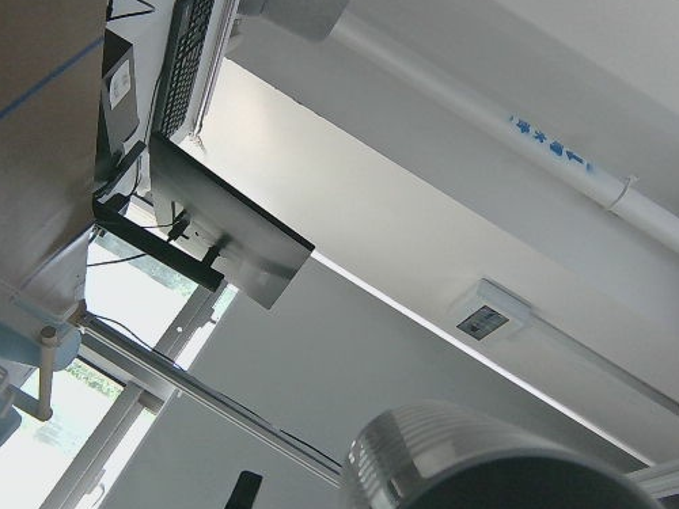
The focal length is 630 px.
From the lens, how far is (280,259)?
1.094 m

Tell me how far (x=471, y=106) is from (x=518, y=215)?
45.1 centimetres

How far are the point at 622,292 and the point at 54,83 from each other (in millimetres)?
2263

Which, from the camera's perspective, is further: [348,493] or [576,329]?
[576,329]

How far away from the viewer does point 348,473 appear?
0.232 metres

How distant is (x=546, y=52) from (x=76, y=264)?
210.7cm

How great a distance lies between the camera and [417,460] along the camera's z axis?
0.640ft

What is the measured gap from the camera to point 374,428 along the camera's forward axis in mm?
235

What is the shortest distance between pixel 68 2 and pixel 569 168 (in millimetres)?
2173

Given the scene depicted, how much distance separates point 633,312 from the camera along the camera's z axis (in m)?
2.434

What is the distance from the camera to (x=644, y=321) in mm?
2441

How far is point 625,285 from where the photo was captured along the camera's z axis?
246.0 centimetres

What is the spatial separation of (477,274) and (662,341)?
2.363 ft

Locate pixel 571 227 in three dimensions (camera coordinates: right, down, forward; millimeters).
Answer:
(894, -106, 2498)

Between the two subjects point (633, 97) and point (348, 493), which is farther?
point (633, 97)

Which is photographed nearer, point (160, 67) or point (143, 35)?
point (143, 35)

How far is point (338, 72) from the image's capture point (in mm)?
2443

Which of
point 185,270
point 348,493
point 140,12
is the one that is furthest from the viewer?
point 185,270

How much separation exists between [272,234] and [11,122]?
45.7 cm

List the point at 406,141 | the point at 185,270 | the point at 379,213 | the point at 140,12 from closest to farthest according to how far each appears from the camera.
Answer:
1. the point at 140,12
2. the point at 185,270
3. the point at 406,141
4. the point at 379,213

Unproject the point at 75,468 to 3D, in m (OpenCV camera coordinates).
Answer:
(-1.032, 0.839, 2.439)

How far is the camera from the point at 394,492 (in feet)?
0.618

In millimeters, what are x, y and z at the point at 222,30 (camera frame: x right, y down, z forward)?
(-269, -513, 1418)
